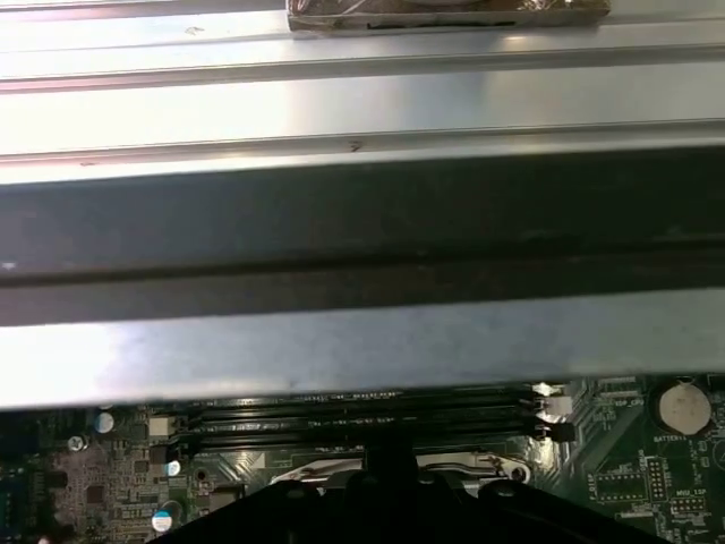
Q: Measure how far pixel x=389, y=18 and pixel x=338, y=98 are from each other.
A) 20.7cm
B) 43.6cm
C) 9.8cm
D) 4.6cm
A: D)
Q: How far away does pixel x=417, y=409 sit from the point where this was shot?
A) 36.2cm
B) 18.0cm
A: B)
Q: How far away from the viewer does pixel x=67, y=519 sit?
A) 17.7cm
B) 36.7cm
A: A)
Q: What's the distance from my viewpoint to pixel x=338, y=98?
A) 13.3cm
B) 22.5cm
A: B)
Q: Pixel x=188, y=127 is how far from the camera?
A) 22.4cm
B) 13.6cm
A: A)
Q: Pixel x=647, y=525 from pixel x=67, y=519, distance?
A) 3.5cm
B) 6.5cm
C) 23.0cm
D) 12.2cm
A: C)
